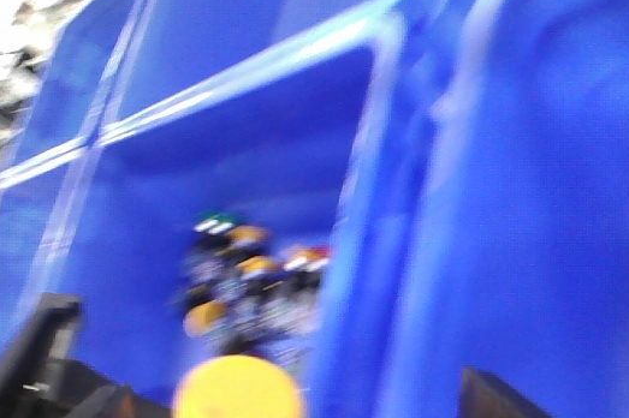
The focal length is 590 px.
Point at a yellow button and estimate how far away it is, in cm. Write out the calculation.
Pixel: (237, 405)
Endpoints: (173, 412), (304, 412)
Span in the image = 304 - 173 = 131 px
Physical span: about 4.0 cm
Depth = focal length * physical span / span in the image = 590 * 4.0 / 131 = 18.0 cm
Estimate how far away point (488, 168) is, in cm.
24.7
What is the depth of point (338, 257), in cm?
28.1
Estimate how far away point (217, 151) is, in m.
0.532
